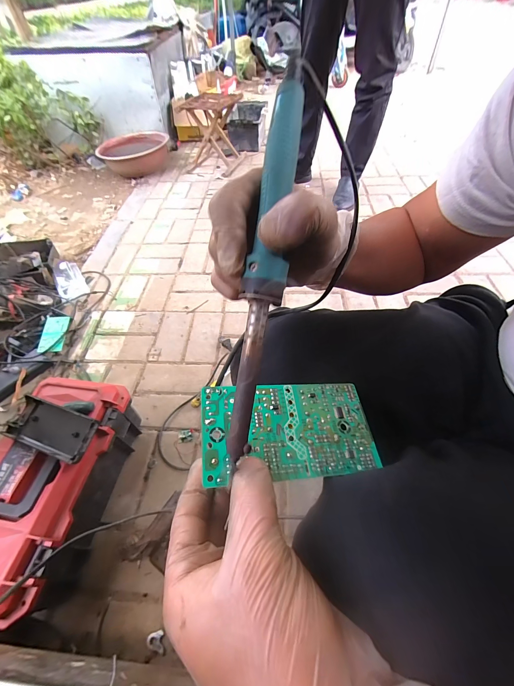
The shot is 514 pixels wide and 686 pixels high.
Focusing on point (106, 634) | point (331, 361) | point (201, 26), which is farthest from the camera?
point (201, 26)

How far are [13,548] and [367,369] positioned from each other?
54.4cm

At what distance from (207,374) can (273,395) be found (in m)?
0.593

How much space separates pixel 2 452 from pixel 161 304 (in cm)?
57.9

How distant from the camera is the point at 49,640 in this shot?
467 millimetres

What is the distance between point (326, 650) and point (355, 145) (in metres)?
1.435

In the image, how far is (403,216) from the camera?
339mm

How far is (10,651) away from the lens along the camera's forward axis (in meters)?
0.304

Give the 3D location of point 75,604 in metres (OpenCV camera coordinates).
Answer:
(-0.316, 0.455, 0.496)

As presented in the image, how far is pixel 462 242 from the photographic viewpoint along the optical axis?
296mm

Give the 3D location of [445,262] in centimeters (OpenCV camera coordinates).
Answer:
(22.6, -9.6, 34.2)

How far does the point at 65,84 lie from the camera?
142.8cm

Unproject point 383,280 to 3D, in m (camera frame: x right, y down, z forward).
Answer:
(0.145, -0.071, 0.327)

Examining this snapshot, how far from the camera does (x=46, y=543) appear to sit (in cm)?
41.9

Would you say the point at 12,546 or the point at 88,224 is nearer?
the point at 12,546

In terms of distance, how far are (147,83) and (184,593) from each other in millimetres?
1926

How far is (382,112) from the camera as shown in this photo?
3.671 ft

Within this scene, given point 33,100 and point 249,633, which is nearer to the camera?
point 249,633

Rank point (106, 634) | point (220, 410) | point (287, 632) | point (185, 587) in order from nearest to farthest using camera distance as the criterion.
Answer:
point (287, 632), point (185, 587), point (220, 410), point (106, 634)

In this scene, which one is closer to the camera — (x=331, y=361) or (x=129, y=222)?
(x=331, y=361)

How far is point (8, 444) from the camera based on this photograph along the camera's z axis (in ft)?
1.626

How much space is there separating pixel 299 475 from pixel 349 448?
43 millimetres

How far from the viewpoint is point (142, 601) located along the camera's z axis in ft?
1.636
